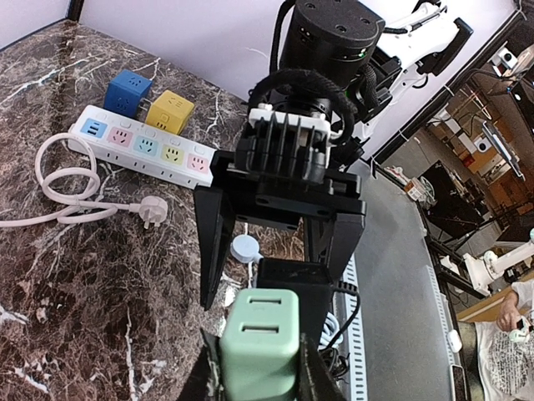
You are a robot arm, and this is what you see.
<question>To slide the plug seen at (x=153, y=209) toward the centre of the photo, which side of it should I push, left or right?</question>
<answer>Left.</answer>
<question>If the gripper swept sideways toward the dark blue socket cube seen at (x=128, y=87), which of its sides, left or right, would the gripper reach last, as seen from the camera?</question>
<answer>Left.</answer>
